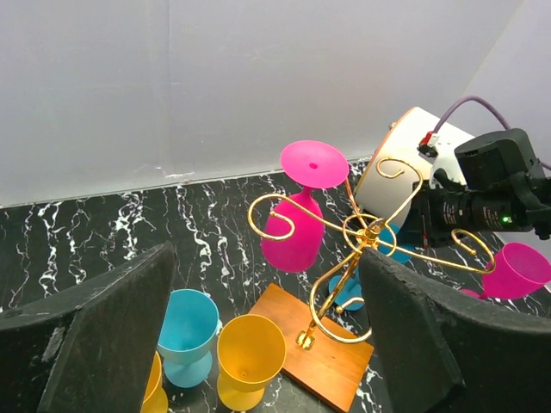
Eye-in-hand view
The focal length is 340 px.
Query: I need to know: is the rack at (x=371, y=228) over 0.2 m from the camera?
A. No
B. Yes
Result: B
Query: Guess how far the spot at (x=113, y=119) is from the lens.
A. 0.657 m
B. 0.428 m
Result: A
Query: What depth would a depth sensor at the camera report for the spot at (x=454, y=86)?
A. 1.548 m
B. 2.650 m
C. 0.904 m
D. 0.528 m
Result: C
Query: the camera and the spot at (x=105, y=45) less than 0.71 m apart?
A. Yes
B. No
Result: A
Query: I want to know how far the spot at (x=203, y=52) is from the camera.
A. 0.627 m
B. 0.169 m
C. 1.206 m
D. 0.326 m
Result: A
